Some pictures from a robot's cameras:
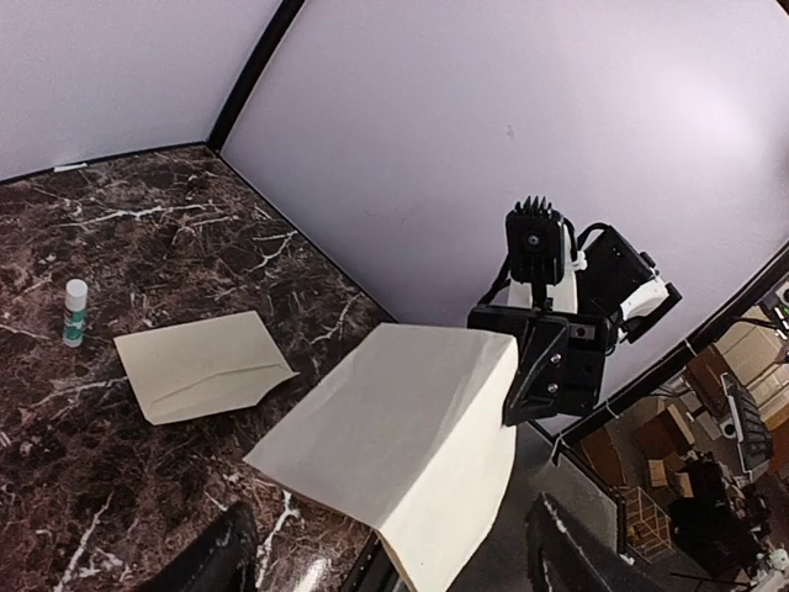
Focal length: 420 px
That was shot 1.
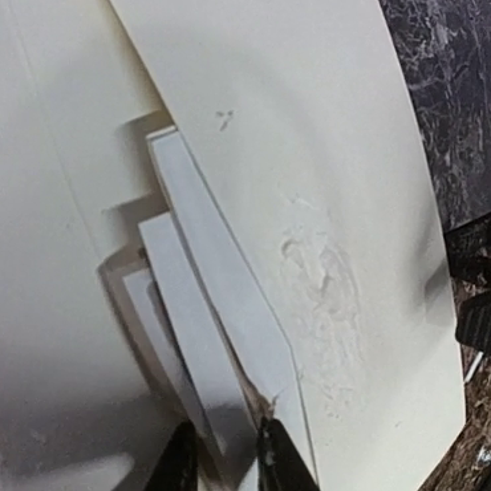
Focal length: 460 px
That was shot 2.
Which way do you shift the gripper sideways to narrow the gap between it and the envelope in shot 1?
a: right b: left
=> b
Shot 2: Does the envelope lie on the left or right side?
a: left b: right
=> a
